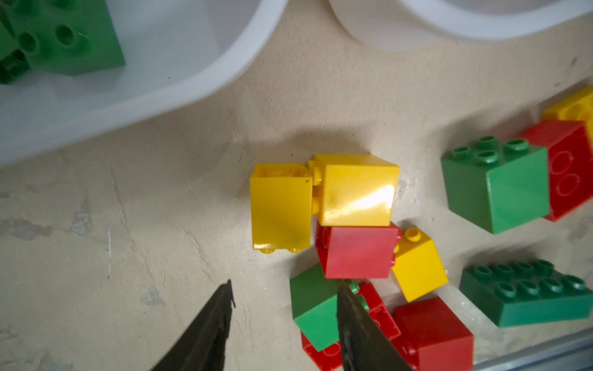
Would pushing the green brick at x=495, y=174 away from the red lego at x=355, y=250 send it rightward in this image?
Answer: yes
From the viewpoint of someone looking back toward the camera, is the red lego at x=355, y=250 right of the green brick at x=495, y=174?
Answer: yes
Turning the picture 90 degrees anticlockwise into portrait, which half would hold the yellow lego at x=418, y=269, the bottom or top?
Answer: top
